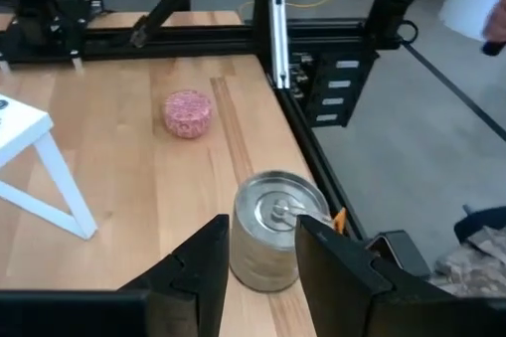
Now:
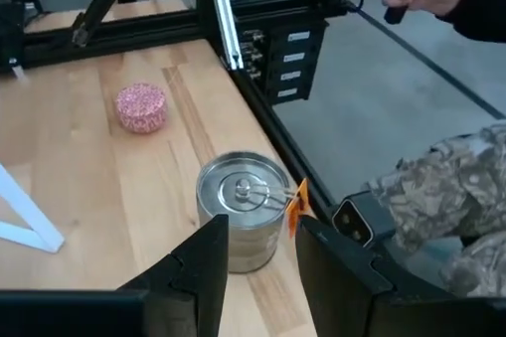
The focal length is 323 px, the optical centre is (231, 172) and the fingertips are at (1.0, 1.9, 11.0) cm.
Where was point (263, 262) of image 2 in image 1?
[287, 285]
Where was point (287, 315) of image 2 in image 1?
out of view
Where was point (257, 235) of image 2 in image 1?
[286, 257]
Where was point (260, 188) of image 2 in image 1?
[298, 211]
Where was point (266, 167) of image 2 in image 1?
[305, 191]
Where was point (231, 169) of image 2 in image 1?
[270, 187]
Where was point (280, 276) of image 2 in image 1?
[301, 302]
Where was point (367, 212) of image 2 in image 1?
[399, 250]
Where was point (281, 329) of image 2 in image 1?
out of view
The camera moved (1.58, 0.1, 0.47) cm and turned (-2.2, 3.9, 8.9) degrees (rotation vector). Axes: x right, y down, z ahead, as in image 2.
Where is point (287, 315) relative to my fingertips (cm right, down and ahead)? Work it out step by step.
Match in image 1: out of view, so can't triangulate
Depth by eye ≈ 28.1 cm
Right of the camera ≈ 4.9 cm
Down from the camera ≈ 12.6 cm
Offset = (right, down, depth) − fingertips = (4.9, 12.6, 28.1) − (1.0, 1.9, 11.0) = (3.9, 10.7, 17.1) cm
Would the fingertips close on that exact spot? no
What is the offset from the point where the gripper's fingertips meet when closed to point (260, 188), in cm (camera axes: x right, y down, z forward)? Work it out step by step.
Match in image 1: (298, 211)
Lens distortion: small
Corrected for the turn = (298, 211) rotated by (2.2, -3.9, -8.9) degrees = (279, 189)
Disparity in x = 279 − 260 = 19 px
Pixels from centre = 279 − 231 = 48 px
Depth = (focal length × move right − pixels from centre × move ahead) ÷ disparity = (323 × 1.58 − 48 × 0.47) ÷ 19 = (510.34 − 22.56) ÷ 19 = 487.78 ÷ 19 = 25.7 cm
Right of the camera = (x − centre x) × depth ÷ focal length = (260 − 231) × 25.7 ÷ 323 = 2.3 cm
Down from the camera = (y − centre y) × depth ÷ focal length = (188 − 172) × 25.7 ÷ 323 = 1.3 cm
Offset = (right, down, depth) − fingertips = (2.3, 1.3, 25.7) − (1.0, 1.9, 11.0) = (1.3, -0.6, 14.7) cm
Would the fingertips close on that exact spot? no
